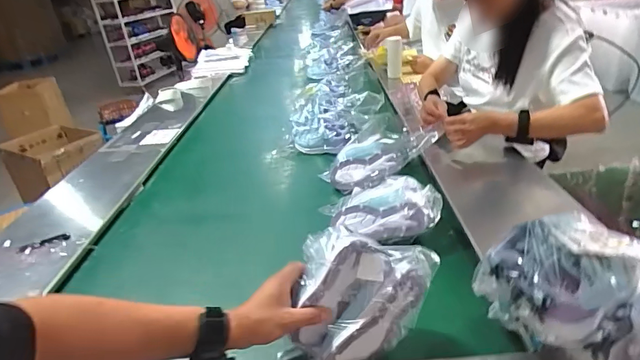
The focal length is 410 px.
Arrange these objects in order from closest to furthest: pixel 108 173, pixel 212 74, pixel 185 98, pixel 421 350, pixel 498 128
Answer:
pixel 421 350, pixel 498 128, pixel 108 173, pixel 185 98, pixel 212 74

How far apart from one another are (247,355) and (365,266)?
0.704ft

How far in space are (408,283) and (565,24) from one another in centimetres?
88.5

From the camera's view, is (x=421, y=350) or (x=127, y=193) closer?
(x=421, y=350)

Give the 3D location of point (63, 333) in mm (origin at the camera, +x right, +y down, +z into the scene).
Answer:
(-279, 167, 443)

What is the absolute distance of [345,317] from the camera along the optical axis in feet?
1.815

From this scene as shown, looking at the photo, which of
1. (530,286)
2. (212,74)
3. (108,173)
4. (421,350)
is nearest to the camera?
(530,286)

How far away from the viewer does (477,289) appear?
60.7cm

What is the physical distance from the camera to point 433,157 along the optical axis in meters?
1.174

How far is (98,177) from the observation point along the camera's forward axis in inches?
45.50

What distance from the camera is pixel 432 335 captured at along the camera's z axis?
0.628 m

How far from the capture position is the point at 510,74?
115.3cm

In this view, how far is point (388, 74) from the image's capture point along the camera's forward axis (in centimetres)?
210.2

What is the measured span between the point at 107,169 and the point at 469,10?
1173 millimetres

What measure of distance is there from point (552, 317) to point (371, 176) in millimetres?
580

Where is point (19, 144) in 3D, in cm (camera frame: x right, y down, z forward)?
(-147.2, -17.3, 199.4)

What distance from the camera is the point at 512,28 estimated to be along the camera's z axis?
112.3 centimetres

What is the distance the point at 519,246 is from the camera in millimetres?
569

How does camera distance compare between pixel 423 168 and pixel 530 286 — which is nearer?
pixel 530 286

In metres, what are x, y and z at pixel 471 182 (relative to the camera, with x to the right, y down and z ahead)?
(0.432, 0.006, 1.160)

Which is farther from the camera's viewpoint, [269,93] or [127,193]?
[269,93]

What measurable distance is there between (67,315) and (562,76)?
115.0 cm

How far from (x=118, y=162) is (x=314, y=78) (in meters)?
1.131
